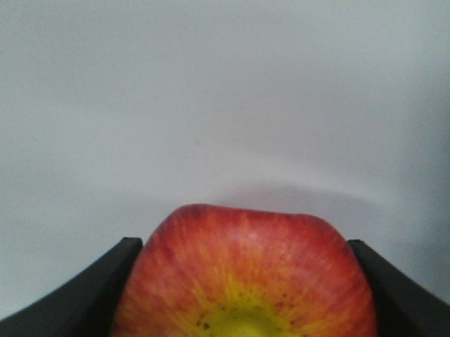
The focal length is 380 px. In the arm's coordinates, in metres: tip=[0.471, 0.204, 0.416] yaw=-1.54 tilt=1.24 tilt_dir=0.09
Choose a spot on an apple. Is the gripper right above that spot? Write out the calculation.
Apple: pixel (245, 306)
Going straight down, the gripper lands at: (246, 268)
Offset right in the image ≈ 0.003 m
Offset up in the image ≈ -0.024 m
Image right, in the arm's axes = (cos(yaw), sin(yaw)) = (cos(-1.54), sin(-1.54)) = (0.031, -1.000)
Image up, in the arm's axes = (-sin(yaw), cos(yaw)) = (1.000, 0.031)
Move = offset right · image right + offset up · image up = 0.003 · (0.031, -1.000) + (-0.024) · (1.000, 0.031) = (-0.024, -0.004) m
New position = tip + move = (0.471, 0.204) + (-0.024, -0.004) = (0.447, 0.200) m
Distance to move = √((-0.024)² + (-0.004)²) = 0.024 m
Lined up (within 0.02 m)? 0.024 ≥ 0.02, so no
